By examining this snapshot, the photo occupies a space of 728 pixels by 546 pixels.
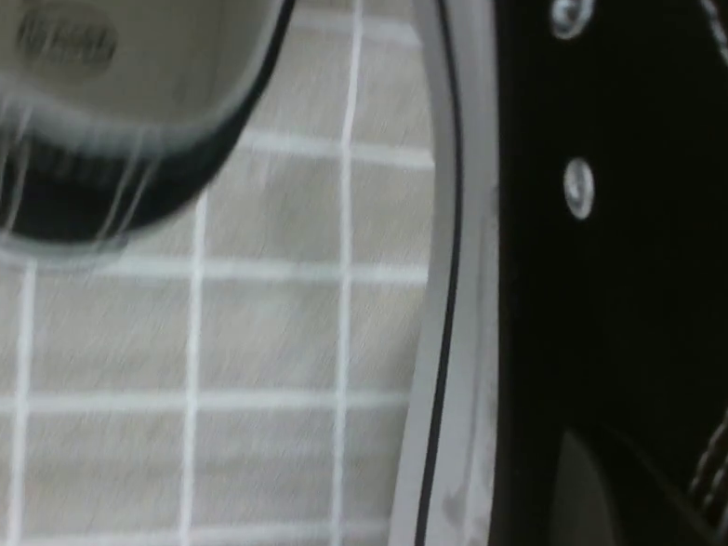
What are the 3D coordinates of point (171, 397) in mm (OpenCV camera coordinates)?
(-59, 38, 254)

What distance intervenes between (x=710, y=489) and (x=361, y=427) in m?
0.19

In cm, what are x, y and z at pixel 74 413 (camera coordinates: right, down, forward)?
(-8.5, 4.2, 24.2)

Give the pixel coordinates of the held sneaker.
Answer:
(626, 212)

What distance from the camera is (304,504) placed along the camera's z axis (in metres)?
0.27

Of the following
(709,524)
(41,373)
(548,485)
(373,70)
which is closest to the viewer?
(709,524)

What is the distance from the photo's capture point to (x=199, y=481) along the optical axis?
256mm

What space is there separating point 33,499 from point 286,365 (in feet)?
0.28

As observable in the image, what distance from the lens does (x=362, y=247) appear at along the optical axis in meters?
0.28

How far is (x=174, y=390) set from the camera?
25.5cm

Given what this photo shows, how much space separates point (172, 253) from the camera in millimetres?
257

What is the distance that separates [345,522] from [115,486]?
0.08m

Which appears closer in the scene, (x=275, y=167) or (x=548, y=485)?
(x=548, y=485)

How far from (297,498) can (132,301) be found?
0.08m

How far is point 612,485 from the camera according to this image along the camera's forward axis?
100 mm

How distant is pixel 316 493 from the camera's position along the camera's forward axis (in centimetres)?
27.1

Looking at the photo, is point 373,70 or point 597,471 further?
point 373,70

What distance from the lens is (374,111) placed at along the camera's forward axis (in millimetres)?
288
